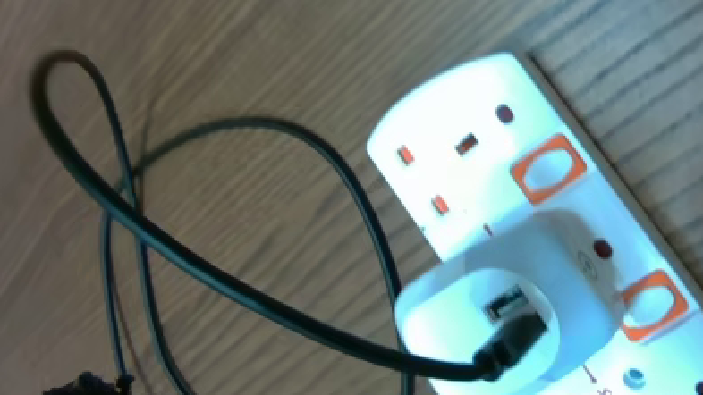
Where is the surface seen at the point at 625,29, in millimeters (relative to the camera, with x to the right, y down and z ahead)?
(92, -57, 186)

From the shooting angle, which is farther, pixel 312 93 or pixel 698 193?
pixel 312 93

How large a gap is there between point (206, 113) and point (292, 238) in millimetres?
78

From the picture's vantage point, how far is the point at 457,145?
20.0cm

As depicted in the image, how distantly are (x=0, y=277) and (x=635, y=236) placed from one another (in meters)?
0.44

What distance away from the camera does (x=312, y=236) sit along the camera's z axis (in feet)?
0.91

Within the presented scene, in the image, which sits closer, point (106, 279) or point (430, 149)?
point (430, 149)

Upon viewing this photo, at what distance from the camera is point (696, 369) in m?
0.17

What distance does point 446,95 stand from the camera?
199 millimetres

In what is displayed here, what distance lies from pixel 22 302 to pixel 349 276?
0.952ft

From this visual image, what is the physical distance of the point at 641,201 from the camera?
7.57 inches

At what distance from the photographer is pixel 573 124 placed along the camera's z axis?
0.624 ft

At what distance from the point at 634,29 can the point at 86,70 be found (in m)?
0.28

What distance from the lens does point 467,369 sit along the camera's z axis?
0.14 meters

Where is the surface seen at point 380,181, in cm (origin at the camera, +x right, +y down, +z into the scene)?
(1.3, -0.7, 25.2)

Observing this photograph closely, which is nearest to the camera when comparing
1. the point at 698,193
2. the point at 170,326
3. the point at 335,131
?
the point at 698,193

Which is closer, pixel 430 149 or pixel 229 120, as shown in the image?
pixel 430 149

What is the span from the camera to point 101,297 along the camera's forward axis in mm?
385

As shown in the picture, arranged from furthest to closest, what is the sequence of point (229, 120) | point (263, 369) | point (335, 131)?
1. point (263, 369)
2. point (229, 120)
3. point (335, 131)

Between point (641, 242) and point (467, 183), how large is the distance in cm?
6.0

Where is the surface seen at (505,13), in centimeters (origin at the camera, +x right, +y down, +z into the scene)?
(5.7, -6.8, 20.8)

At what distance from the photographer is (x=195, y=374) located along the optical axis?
1.141 feet

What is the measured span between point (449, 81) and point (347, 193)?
0.274 feet
